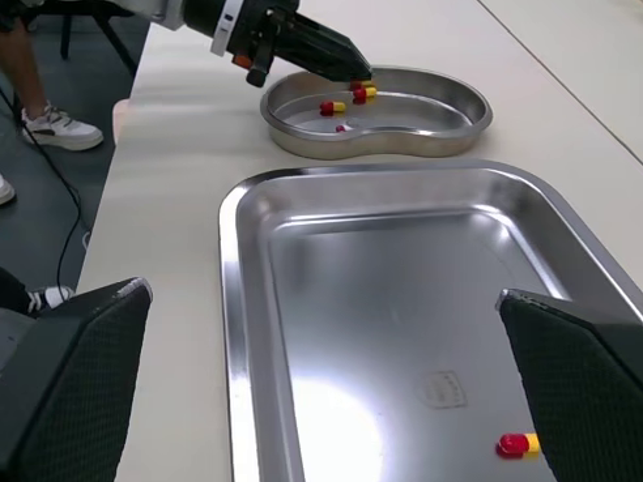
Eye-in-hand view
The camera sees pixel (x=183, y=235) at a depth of 31.3 cm.
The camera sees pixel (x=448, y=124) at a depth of 41.8 cm.
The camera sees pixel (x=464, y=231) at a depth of 32.6 cm.
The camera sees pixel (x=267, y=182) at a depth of 31.2 cm.
